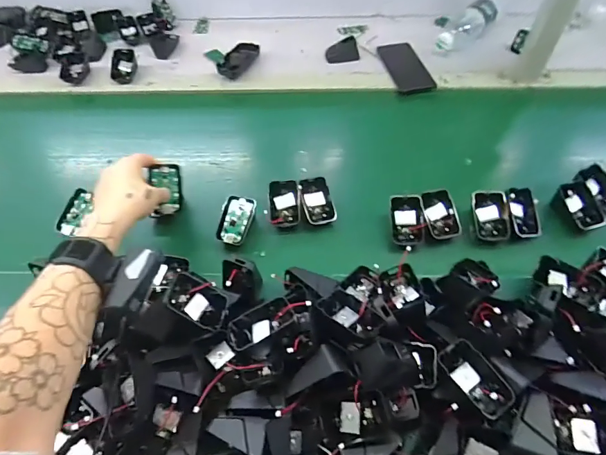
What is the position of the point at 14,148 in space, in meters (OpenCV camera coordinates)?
(-1.238, -0.338, 1.663)

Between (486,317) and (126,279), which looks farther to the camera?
(486,317)

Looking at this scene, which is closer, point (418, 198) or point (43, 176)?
point (418, 198)

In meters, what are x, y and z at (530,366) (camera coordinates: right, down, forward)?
(0.237, 0.145, 0.402)

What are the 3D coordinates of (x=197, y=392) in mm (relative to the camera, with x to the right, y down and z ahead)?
(-109, 170, 397)

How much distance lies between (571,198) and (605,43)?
601 millimetres

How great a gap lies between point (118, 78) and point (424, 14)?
2.362ft

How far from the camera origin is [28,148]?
168.2cm

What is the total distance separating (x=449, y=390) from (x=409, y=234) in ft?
0.723

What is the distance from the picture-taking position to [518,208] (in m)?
0.560

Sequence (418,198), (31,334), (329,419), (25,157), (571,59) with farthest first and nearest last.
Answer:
(25,157)
(571,59)
(418,198)
(329,419)
(31,334)

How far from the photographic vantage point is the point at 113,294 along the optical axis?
13.60 inches

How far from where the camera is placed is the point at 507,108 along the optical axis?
0.646m

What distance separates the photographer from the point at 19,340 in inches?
10.77

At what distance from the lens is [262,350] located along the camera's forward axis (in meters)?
0.421

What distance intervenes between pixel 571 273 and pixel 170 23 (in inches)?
36.84

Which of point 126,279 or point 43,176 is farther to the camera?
point 43,176

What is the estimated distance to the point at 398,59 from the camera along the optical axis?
0.793 metres

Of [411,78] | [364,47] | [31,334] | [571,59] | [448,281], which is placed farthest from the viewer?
[571,59]

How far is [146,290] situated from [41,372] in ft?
0.350

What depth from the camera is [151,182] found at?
537 millimetres

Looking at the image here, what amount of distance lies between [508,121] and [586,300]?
0.348 m

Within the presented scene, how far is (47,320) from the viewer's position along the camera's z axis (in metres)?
0.293
